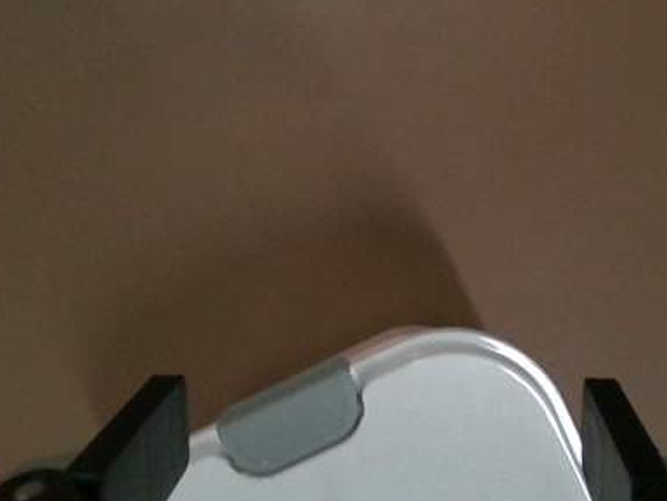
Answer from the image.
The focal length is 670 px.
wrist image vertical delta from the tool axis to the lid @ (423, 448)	down by 8.4 centimeters
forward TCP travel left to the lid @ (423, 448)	14.0 centimeters
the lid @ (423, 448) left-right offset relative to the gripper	right by 0.9 centimeters
